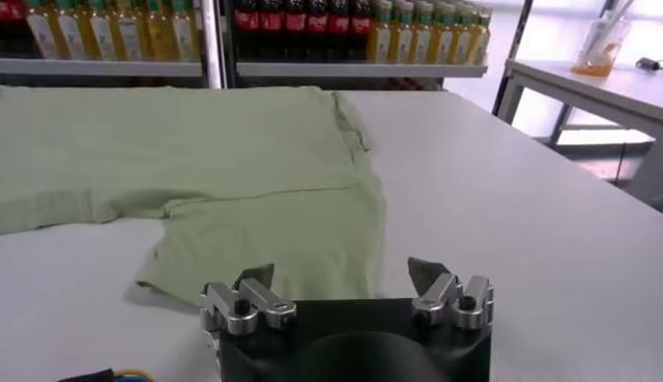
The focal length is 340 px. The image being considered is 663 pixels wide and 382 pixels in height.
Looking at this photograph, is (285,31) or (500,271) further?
(285,31)

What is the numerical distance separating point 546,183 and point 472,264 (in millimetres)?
195

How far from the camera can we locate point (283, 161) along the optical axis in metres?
0.40

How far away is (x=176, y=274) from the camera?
9.56 inches

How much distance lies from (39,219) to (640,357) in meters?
0.45

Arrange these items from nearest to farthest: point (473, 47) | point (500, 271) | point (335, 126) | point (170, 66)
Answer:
1. point (500, 271)
2. point (335, 126)
3. point (170, 66)
4. point (473, 47)

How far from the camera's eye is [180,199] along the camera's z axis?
0.32 m

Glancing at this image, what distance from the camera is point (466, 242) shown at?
0.30 meters

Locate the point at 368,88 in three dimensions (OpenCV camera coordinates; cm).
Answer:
(13.5, -43.8, 141.5)

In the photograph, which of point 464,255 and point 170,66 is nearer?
point 464,255

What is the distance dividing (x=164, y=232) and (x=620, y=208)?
45.1cm

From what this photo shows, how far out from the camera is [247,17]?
1.00 metres

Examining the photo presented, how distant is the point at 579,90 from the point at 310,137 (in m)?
0.80

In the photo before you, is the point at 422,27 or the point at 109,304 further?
the point at 422,27

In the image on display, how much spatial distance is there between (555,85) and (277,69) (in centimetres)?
81.6

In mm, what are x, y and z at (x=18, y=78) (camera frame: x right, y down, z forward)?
(-1051, -386, 1130)

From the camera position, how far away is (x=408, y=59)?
1.18m

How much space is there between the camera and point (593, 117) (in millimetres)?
2324

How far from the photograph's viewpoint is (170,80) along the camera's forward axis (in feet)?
3.98

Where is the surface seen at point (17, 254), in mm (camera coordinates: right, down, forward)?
(-234, 44, 250)

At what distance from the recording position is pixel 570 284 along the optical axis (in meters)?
0.26

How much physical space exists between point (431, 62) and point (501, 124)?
0.74 m

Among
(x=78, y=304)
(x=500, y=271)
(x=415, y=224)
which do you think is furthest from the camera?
(x=415, y=224)
